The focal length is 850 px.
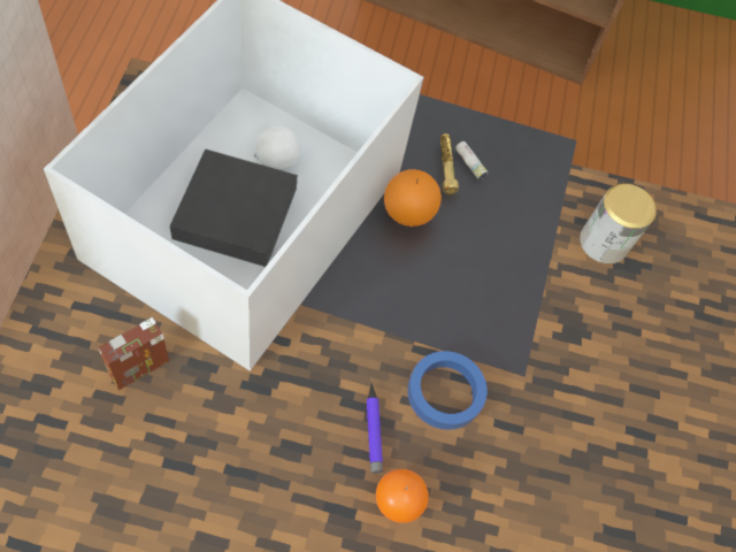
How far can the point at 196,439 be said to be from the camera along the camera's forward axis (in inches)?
42.74

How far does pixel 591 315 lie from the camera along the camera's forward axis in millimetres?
1241

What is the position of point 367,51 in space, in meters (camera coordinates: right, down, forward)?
(-0.001, -0.303, 1.142)

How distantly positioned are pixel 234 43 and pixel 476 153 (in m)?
0.415

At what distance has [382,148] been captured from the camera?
113.9cm

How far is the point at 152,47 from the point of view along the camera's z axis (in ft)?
7.508

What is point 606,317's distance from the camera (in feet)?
4.076

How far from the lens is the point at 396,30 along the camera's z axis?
2.417 m

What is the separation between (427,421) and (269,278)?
1.004 ft

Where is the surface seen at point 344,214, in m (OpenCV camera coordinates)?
(-0.032, -0.083, 1.145)

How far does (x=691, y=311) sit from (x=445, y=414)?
0.420m

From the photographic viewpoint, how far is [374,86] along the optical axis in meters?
1.189

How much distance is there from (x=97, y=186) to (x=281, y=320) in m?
0.305

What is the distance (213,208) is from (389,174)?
265 mm

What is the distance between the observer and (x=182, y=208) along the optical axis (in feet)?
3.935

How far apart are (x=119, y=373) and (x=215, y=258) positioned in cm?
23.2

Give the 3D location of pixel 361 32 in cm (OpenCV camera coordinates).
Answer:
(-1.8, -68.8, 239.8)

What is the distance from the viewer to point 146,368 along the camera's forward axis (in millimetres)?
1104
